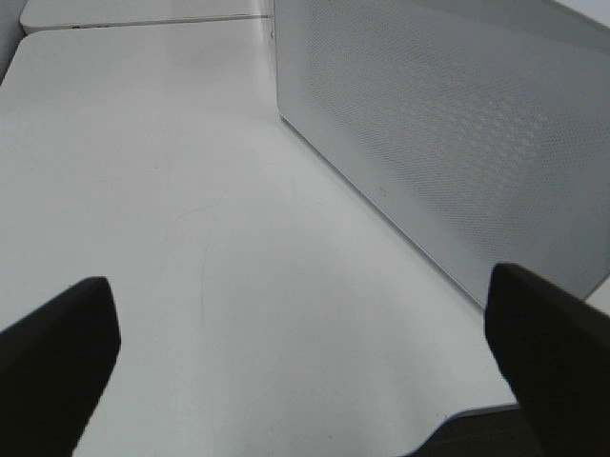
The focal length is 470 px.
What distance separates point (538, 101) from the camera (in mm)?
261

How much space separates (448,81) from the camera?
30.9 centimetres

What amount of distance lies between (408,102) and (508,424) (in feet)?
0.81

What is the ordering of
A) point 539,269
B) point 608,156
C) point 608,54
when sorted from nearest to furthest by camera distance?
point 608,54 → point 608,156 → point 539,269

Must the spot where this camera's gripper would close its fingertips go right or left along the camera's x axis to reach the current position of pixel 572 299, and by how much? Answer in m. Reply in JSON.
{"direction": "right", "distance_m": 0.056}

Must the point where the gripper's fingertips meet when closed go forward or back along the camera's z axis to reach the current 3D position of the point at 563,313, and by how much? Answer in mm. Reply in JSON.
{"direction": "back", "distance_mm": 28}

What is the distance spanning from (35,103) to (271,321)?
41.1 cm

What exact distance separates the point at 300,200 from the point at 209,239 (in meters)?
0.10

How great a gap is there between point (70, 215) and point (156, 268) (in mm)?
113

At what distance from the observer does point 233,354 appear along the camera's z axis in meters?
0.37

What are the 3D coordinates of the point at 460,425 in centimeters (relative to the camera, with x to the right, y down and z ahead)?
(11.2, 15.5, 33.9)

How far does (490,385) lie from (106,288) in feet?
1.05

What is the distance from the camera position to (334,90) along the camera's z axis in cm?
42.9

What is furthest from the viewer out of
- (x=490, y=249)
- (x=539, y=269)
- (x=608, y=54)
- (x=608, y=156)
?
(x=490, y=249)

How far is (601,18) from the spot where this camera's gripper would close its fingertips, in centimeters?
21.1

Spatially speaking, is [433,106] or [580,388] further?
[433,106]

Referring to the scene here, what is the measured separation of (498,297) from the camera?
0.382ft

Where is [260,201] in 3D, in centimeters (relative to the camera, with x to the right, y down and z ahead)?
(-4.2, -0.6, 46.7)

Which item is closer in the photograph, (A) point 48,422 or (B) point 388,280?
(A) point 48,422

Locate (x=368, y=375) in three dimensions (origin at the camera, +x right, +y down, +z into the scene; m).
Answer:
(0.049, 0.126, 0.355)

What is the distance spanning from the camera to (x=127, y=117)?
0.55m

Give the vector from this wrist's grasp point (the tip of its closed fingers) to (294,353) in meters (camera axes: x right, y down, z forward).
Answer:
(-0.006, 0.082, 0.246)

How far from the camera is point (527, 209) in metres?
0.30

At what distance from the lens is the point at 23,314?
0.39 metres

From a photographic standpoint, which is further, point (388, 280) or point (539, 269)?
point (388, 280)

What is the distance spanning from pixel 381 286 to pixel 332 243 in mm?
61

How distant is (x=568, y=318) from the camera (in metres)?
0.09
